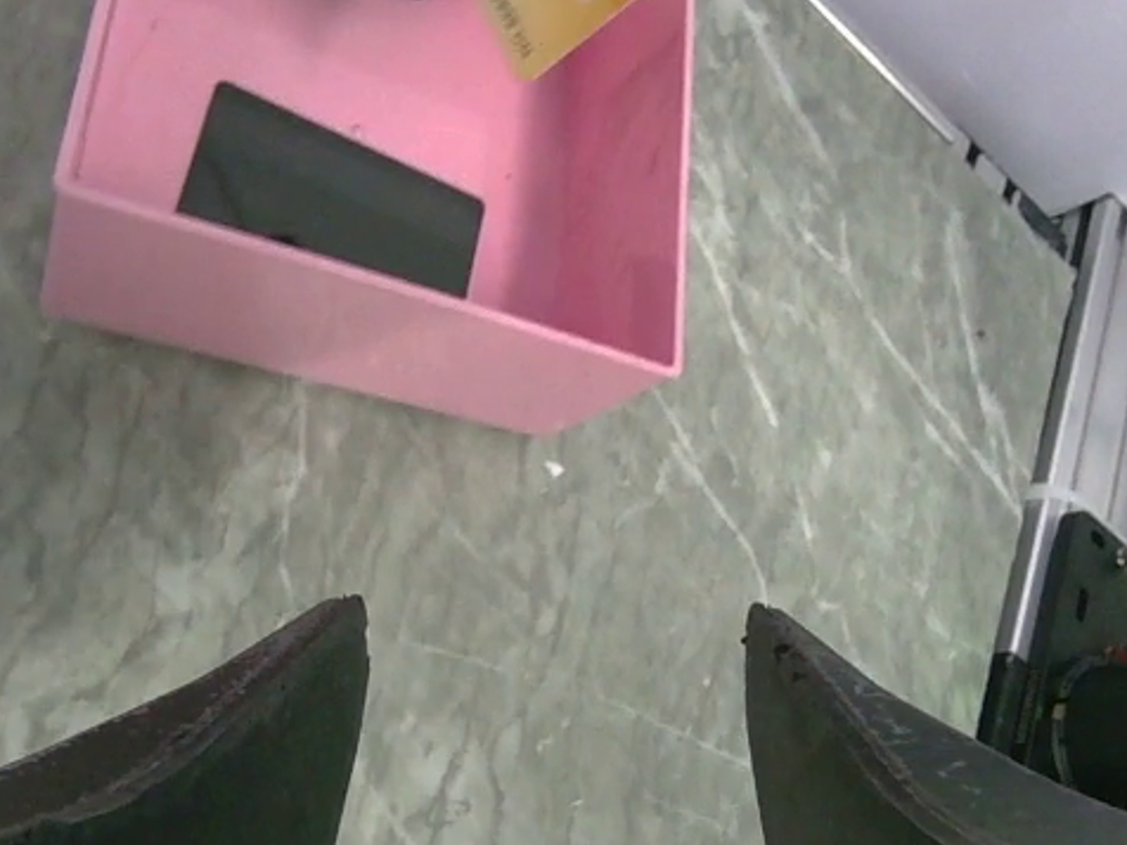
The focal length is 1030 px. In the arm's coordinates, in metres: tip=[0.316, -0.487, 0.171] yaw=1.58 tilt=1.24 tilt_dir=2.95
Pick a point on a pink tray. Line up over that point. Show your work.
Pink tray: pixel (223, 10)
Spot straight below the gripper: (282, 706)
Gap right in the image ≈ -0.041 m
Gap up in the image ≈ 0.196 m
Image right, in the arm's axes = (cos(yaw), sin(yaw)) = (cos(1.58), sin(1.58)) = (-0.009, 1.000)
Image up, in the arm's axes = (-sin(yaw), cos(yaw)) = (-1.000, -0.009)
Move = gap right × image right + gap up × image up = -0.041 × (-0.009, 1.000) + 0.196 × (-1.000, -0.009) = (-0.196, -0.043) m
Target = tip + move = (0.316, -0.487) + (-0.196, -0.043) = (0.120, -0.530) m
Length of the move = √((-0.196)² + (-0.043)²) = 0.201 m
Lined up before the move (within 0.02 m)? 0.201 ≥ 0.02, so no
